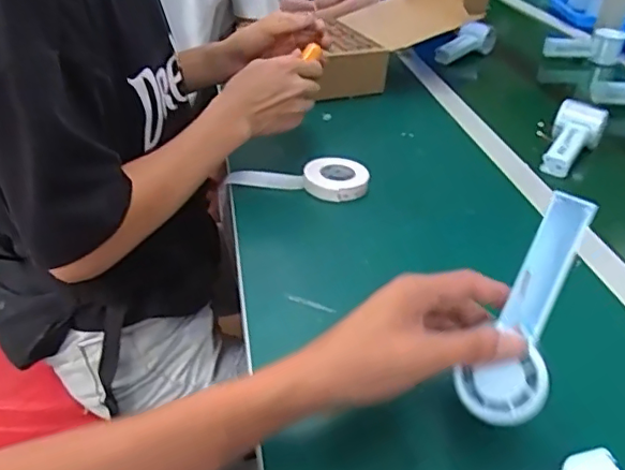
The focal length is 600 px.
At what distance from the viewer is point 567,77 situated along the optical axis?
121.2 centimetres

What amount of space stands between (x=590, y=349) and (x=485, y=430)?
90 mm

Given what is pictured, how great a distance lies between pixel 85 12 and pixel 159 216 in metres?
0.203

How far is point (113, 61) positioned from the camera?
53.1 cm

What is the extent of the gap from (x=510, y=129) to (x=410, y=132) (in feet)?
3.902

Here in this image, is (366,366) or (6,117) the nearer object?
(366,366)

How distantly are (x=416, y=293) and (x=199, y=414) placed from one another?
15.6cm

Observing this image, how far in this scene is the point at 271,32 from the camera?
74.0 centimetres

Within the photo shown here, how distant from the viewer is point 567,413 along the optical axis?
1.346ft

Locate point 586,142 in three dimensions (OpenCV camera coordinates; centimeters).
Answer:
(37.2, -12.6, 80.9)

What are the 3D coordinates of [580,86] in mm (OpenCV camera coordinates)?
(547, -303, 1218)

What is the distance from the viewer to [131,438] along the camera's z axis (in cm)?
35.6

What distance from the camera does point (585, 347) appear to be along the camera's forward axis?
15.84 inches

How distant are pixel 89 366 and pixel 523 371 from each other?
51.8cm

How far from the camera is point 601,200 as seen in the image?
1.774 m

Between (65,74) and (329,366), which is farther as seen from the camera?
(65,74)

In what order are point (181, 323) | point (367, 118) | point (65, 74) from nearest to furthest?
point (65, 74), point (181, 323), point (367, 118)

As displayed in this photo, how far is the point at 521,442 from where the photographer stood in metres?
0.409

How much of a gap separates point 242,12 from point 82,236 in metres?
0.626

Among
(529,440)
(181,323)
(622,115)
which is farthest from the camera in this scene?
(622,115)

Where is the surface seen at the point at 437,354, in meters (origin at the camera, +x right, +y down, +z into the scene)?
(0.076, 0.073, 0.364)

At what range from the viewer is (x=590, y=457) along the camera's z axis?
0.380m

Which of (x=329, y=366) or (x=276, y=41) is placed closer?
(x=329, y=366)
